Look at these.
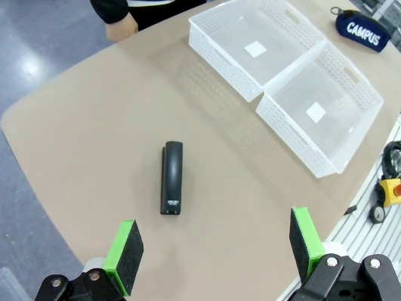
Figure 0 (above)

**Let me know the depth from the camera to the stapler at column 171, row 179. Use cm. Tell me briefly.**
About 42.0 centimeters.

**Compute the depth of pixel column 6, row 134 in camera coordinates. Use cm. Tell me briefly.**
About 42.7 centimeters.

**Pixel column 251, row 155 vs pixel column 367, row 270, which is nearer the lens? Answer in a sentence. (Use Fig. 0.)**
Pixel column 367, row 270 is nearer.

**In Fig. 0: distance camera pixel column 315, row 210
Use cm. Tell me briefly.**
Estimated at 50.9 centimeters.

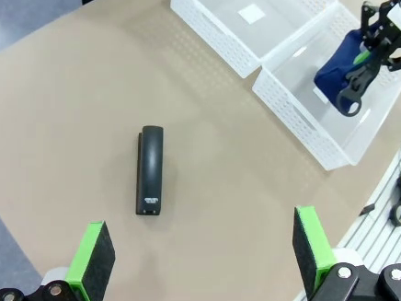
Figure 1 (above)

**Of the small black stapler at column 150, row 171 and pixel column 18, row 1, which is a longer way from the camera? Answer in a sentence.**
That would be pixel column 18, row 1.

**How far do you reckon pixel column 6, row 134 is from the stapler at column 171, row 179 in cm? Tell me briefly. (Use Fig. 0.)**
About 33.1 centimeters.

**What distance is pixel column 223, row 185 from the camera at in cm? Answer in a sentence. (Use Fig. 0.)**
I'd say 48.8 centimeters.

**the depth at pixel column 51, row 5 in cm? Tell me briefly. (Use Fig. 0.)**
Looks like 168.6 centimeters.

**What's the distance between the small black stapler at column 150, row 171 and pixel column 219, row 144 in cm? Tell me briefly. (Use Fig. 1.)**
About 13.6 centimeters, straight-line.

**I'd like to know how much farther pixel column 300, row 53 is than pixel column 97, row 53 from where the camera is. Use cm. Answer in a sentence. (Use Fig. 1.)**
Pixel column 300, row 53 is farther by 11.1 centimeters.

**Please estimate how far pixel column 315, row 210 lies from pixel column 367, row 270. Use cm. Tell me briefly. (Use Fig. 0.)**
approx 46.7 centimeters

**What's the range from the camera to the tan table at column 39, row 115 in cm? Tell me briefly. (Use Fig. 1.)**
About 45.2 centimeters.

